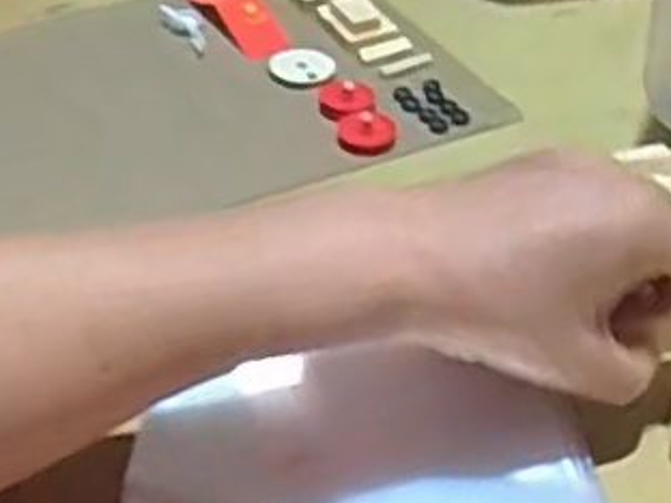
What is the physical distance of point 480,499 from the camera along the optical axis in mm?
397

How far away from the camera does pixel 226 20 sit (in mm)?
660

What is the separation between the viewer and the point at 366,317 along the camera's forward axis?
0.363 m

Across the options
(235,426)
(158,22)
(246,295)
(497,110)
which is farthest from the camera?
(158,22)

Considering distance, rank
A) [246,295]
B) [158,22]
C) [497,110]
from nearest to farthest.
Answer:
[246,295]
[497,110]
[158,22]

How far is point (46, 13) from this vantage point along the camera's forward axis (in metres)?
0.698

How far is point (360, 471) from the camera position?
0.417 meters

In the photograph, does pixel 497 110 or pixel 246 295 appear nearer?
pixel 246 295

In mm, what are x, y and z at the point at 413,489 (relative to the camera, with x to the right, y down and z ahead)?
(26, 79, 402)

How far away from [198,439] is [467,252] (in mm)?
122

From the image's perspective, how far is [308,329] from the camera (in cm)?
36.2

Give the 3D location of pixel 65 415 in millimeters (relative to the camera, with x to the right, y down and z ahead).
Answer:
(-77, 47, 344)

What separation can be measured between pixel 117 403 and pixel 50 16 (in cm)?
39.6

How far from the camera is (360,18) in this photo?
657 mm

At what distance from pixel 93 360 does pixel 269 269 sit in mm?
57

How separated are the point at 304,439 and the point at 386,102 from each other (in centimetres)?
23.2

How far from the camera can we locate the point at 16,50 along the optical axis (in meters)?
0.666

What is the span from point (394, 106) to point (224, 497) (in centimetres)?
26.2

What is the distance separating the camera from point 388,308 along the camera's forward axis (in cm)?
36.4

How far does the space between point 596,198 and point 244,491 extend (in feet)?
0.498

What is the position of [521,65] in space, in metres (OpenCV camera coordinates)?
(0.099, -0.099, 0.642)

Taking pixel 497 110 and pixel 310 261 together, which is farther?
pixel 497 110
